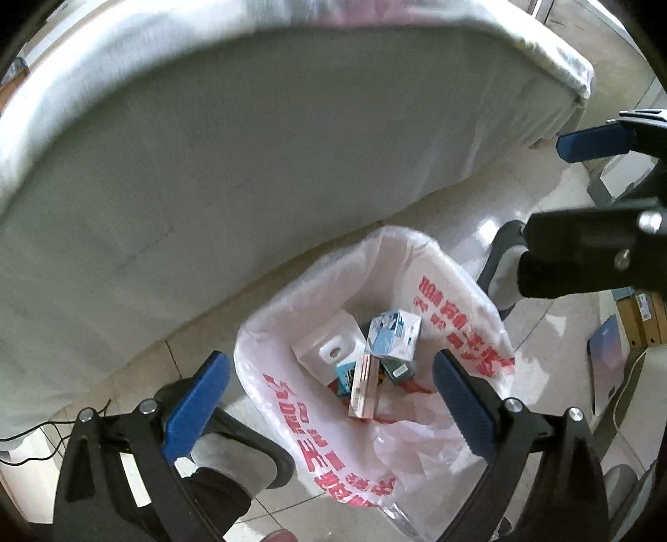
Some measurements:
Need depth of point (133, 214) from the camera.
About 88mm.
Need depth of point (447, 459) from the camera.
About 174mm.
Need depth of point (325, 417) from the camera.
About 295mm.
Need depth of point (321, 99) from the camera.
About 96mm.
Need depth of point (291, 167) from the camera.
About 134mm.
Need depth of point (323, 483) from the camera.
About 172mm.
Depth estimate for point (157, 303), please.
About 169mm.
